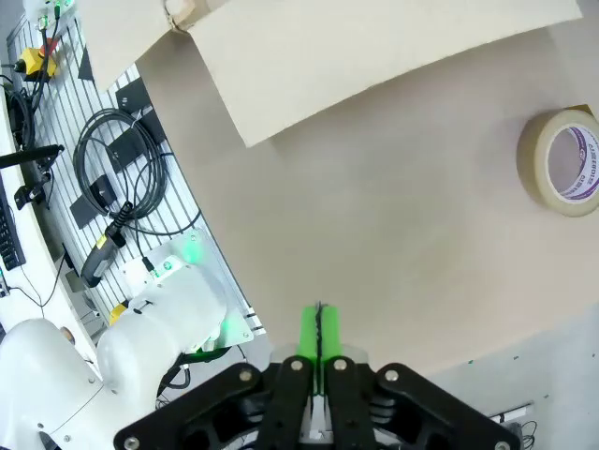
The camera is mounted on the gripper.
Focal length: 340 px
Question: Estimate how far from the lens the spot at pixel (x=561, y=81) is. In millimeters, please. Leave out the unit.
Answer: 264

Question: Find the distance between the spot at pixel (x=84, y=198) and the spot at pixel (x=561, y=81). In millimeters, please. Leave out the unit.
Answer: 837

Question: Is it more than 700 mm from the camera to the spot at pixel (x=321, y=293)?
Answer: No.

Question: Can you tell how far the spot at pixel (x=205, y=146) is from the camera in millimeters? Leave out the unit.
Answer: 386

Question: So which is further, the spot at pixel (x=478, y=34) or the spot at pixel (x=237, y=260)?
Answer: spot at pixel (x=237, y=260)

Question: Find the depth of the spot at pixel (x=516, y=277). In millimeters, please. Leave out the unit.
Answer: 352

